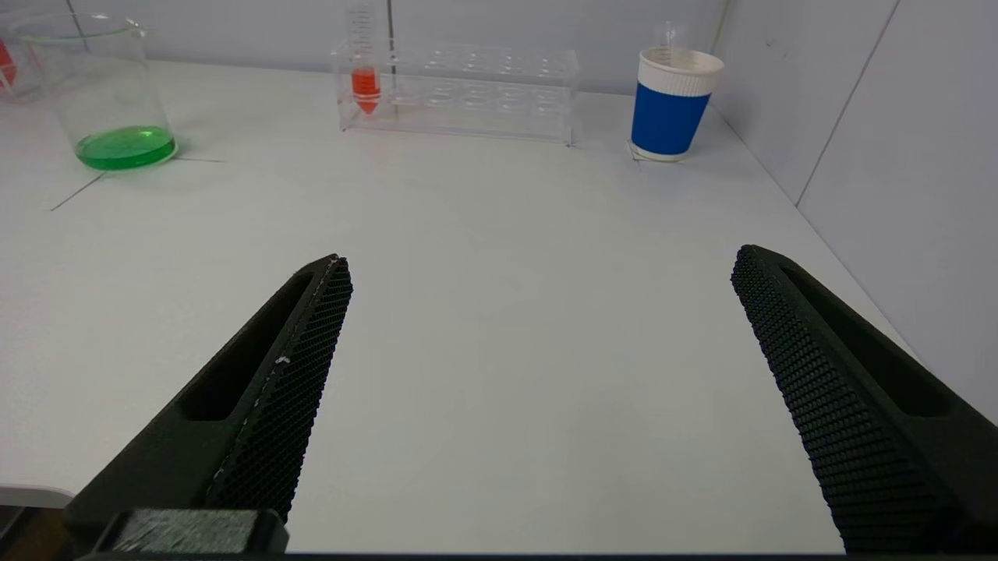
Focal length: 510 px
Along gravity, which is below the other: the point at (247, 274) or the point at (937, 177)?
the point at (247, 274)
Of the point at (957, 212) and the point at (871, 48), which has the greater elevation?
the point at (871, 48)
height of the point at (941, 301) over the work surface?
~34 mm
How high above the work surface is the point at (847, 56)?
~120 mm
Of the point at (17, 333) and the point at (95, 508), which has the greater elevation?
the point at (95, 508)
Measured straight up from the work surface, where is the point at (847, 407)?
~148 mm
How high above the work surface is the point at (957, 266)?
~55 mm
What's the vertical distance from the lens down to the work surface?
~211 mm
